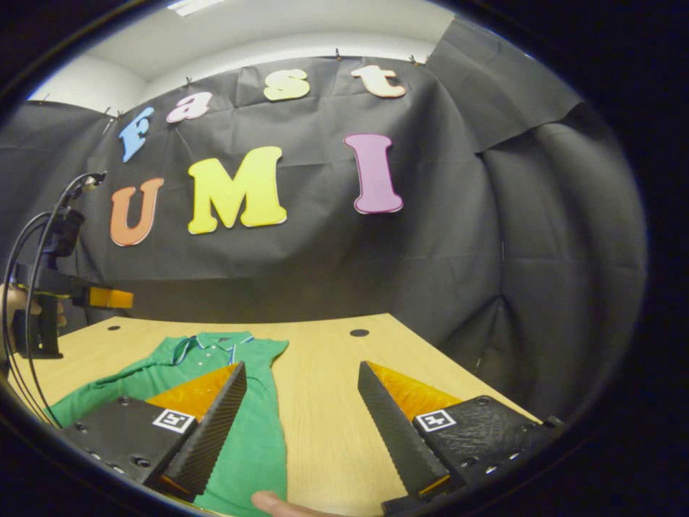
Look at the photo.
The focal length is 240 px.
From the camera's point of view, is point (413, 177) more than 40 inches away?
Nope.
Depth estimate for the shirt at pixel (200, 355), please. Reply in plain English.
The shirt at pixel (200, 355) has a depth from the camera of 16.2 inches.
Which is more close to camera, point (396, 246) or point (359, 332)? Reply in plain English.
Checking point (396, 246) against point (359, 332), the one with less depth is point (359, 332).
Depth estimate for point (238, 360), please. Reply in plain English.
The camera sees point (238, 360) at a depth of 16.4 inches.
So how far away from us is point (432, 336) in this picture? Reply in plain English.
Along the camera's viewing axis, point (432, 336) is 27.6 inches out.
